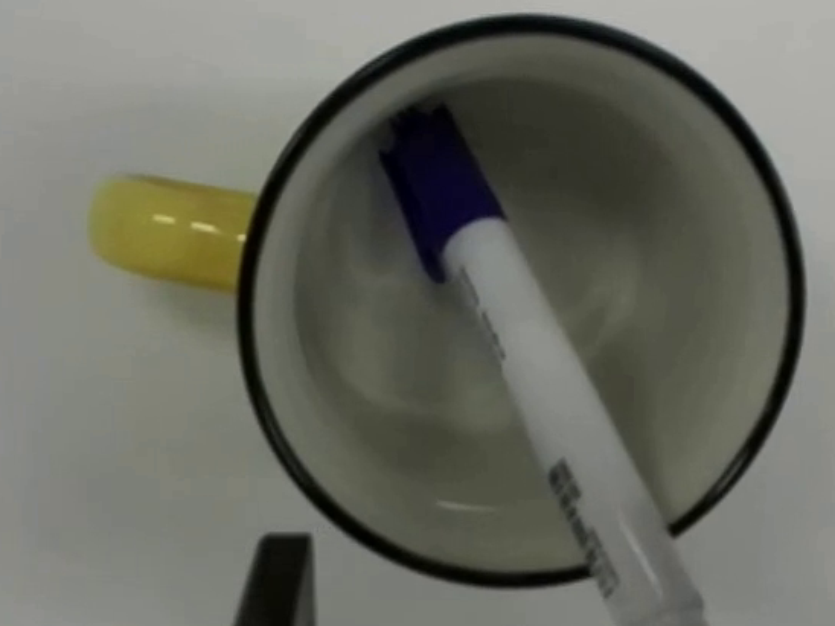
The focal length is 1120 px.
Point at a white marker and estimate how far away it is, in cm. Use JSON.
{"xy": [564, 412], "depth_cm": 19.9}
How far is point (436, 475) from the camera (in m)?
0.24
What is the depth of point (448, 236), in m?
0.22
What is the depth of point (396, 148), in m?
0.24
